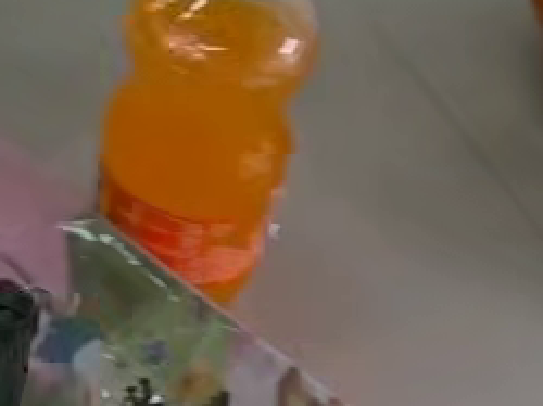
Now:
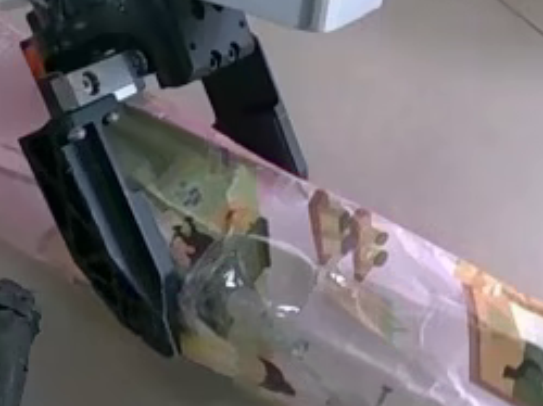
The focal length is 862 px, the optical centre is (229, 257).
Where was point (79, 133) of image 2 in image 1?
moved
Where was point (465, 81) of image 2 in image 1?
[480, 308]
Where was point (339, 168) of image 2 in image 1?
[321, 372]
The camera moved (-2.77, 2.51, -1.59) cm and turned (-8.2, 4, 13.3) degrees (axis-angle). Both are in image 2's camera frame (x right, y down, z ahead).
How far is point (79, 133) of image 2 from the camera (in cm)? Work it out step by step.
Match in image 1: it moved, so can't triangulate
Depth ≈ 22.5 cm
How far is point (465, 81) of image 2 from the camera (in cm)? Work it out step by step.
Match in image 1: (480, 308)
Lens distortion: small
Corrected for the turn = (480, 308) rotated by (8.2, -4, -13.3) degrees = (408, 134)
Parallax in x = 408 - 465 = -57 px
Pixels from centre = 408 - 229 = 179 px
Depth = (focal length * move right - pixels from centre * move ahead) / parallax = (862 * (-2.77) - 179 * (-1.59)) / (-57) = (-2387.74 - (-284.61)) / (-57) = -2103.13 / (-57) = 36.9 cm
